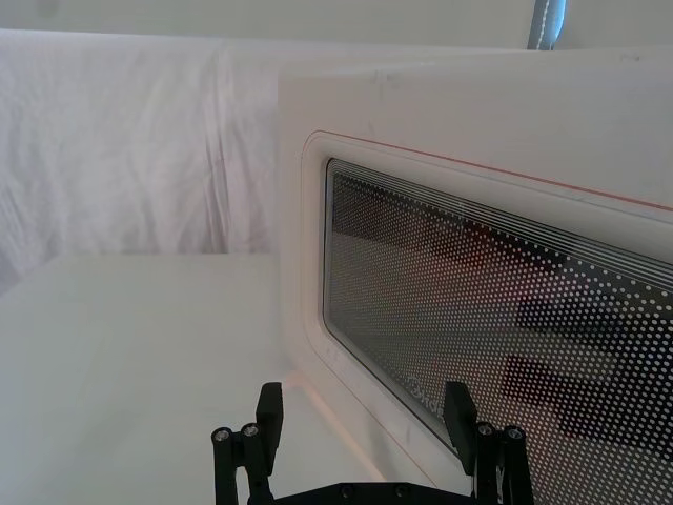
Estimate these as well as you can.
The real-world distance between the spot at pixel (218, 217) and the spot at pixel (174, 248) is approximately 9.4 centimetres.
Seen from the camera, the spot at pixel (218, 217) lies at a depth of 68.7 centimetres.
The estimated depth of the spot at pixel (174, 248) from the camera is 69.7 centimetres.
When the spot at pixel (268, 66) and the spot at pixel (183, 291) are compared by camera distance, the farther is the spot at pixel (268, 66).
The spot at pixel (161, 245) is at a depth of 69.4 centimetres.
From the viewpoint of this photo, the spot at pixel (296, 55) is 61.4 centimetres away.
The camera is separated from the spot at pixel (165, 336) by 43.7 centimetres.
